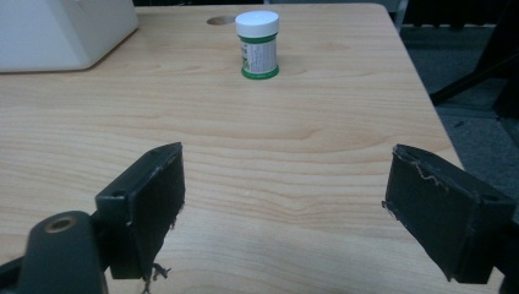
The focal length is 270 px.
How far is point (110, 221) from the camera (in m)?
0.063
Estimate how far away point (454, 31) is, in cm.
187.5
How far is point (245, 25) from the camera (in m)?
0.232
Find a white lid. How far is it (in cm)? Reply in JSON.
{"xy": [256, 22], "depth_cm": 23.2}
